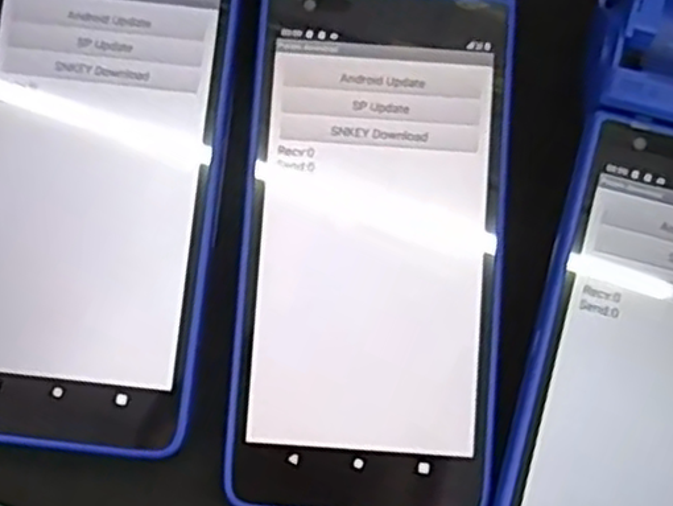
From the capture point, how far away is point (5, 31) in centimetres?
25.9

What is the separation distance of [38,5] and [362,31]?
102mm

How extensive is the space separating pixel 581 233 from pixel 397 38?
3.23 inches

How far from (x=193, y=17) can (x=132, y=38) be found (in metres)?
0.020

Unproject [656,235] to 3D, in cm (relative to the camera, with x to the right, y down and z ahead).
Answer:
(9.6, -0.5, 25.0)

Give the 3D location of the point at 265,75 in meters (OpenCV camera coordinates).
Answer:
(-0.022, -0.055, 0.258)

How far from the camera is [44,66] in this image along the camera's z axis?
0.853 feet

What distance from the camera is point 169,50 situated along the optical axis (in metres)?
0.260

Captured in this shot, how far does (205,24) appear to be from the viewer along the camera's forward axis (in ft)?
0.853

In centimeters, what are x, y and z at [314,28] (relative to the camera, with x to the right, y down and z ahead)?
(-0.7, -7.1, 25.9)

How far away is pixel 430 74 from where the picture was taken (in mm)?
259

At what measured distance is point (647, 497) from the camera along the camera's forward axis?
25.3cm

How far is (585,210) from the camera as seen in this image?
251 millimetres

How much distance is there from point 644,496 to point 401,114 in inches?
5.33

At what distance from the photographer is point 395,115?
0.848 ft

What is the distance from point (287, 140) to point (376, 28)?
45mm

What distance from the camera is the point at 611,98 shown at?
24.9 cm

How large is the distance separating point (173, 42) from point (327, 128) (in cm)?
5.6
